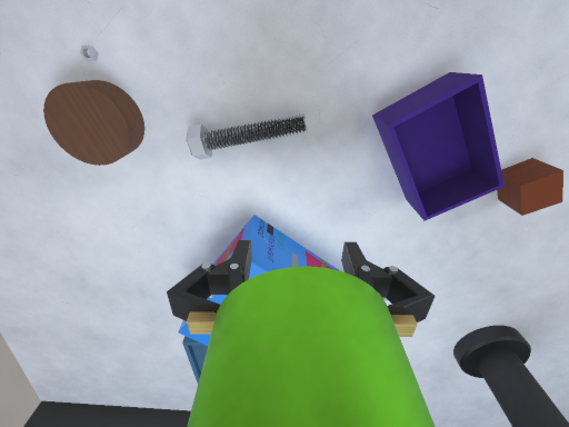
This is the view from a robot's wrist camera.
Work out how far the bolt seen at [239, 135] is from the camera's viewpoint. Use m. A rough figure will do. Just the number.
0.22
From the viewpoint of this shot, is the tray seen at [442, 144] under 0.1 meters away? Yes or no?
no
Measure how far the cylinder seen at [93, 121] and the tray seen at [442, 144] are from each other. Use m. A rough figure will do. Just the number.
0.29
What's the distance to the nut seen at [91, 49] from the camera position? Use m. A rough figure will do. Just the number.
0.21
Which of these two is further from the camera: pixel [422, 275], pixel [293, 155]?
pixel [422, 275]
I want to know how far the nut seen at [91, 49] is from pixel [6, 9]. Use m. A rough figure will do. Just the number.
0.06
